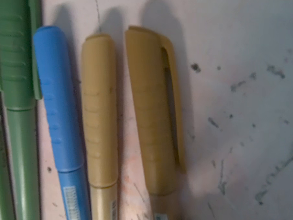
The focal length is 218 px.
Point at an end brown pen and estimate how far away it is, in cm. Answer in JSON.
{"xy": [157, 111], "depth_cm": 7.8}
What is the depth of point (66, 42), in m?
0.094
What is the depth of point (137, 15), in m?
0.085
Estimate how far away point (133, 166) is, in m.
0.101
